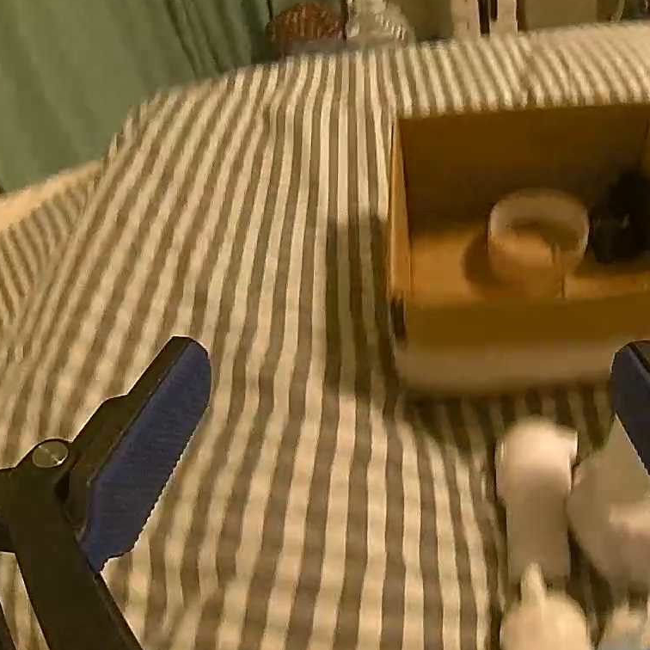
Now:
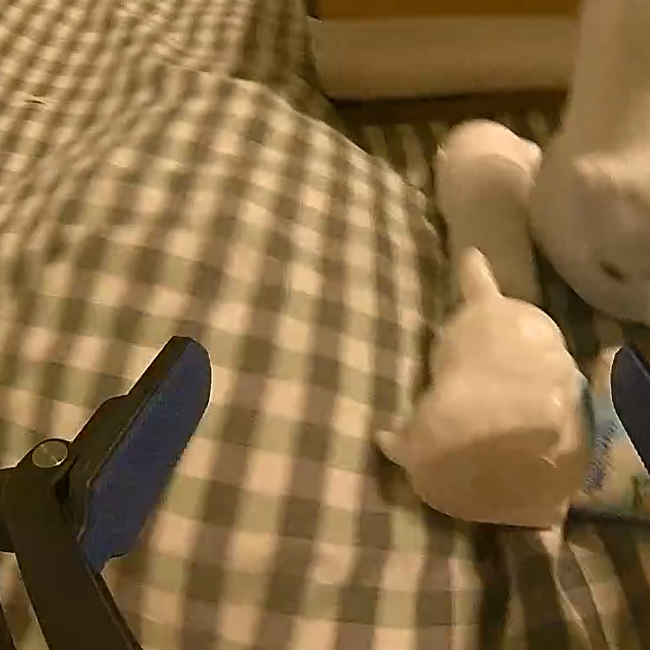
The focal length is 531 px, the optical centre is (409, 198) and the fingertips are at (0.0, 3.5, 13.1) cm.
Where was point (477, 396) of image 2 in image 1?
out of view
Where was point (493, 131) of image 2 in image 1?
[542, 434]
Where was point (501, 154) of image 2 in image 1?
[548, 458]
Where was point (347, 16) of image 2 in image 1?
[427, 345]
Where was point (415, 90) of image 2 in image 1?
[480, 388]
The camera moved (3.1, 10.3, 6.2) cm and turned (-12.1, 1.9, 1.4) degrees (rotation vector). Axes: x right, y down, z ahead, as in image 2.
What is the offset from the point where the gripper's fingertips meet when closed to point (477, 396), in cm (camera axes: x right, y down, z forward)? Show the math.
In image 1: out of view, so can't triangulate
Depth ≈ 11.0 cm
Right of the camera ≈ 1.5 cm
Down from the camera ≈ 4.3 cm
Offset = (right, down, depth) - fingertips = (1.5, 4.3, 11.0) - (0.0, 3.5, 13.1) = (1.5, 0.8, -2.1) cm
Is that point where the fingertips would close? yes
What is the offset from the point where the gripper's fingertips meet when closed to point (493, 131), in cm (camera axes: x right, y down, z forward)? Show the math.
In image 1: (542, 434)
Lens distortion: too large to triangulate
Depth ≈ 23.4 cm
Right of the camera = (x - centre x) · depth / focal length = (493 - 409) · 23.4 / 531 = 3.7 cm
Down from the camera = (y - centre y) · depth / focal length = (131 - 198) · 23.4 / 531 = -3.0 cm
Offset = (right, down, depth) - fingertips = (3.7, -3.0, 23.4) - (0.0, 3.5, 13.1) = (3.7, -6.5, 10.3) cm
Is that point where the fingertips would close? no
